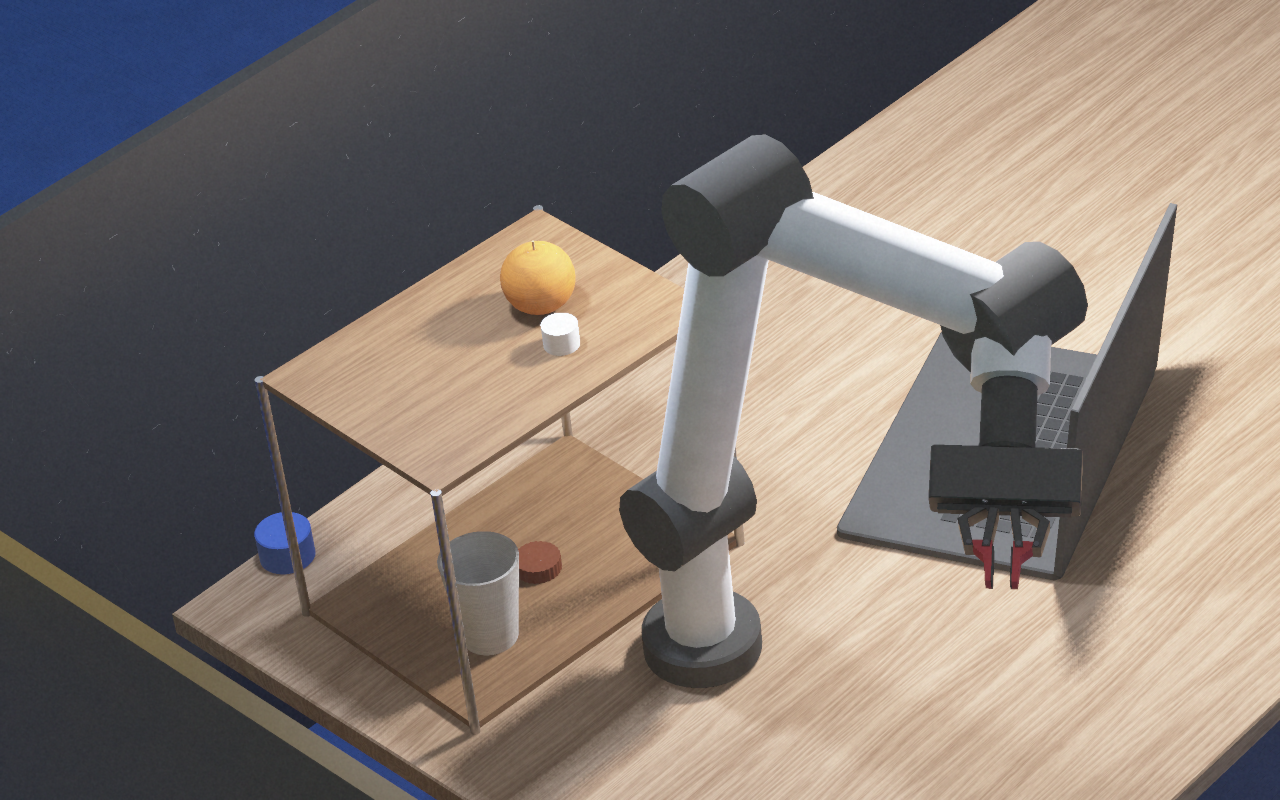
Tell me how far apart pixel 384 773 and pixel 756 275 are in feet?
4.493

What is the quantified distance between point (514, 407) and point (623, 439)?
44.5 centimetres

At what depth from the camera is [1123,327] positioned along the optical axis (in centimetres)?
338.8

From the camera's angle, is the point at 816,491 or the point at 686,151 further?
the point at 686,151

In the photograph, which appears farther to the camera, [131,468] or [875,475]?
[131,468]

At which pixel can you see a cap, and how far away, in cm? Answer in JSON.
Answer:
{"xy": [539, 562], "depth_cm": 347.1}

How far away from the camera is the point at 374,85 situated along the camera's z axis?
12.705 feet

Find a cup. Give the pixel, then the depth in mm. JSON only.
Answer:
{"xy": [486, 589], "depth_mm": 3324}

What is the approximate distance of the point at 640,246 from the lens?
14.296 feet

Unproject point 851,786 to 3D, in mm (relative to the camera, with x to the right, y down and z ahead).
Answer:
(199, 364, 3217)

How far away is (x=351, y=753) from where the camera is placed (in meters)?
4.192

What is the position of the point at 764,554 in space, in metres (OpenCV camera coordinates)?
(0.127, 0.158, 3.487)

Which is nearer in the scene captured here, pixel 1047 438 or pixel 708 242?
pixel 708 242

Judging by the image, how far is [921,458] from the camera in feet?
11.695

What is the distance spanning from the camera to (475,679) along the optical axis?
336.7 cm

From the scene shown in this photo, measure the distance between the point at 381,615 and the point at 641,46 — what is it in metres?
1.028

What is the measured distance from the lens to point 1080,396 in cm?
328.2

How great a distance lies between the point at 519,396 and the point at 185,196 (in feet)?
2.143

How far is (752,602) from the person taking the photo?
343.1 cm
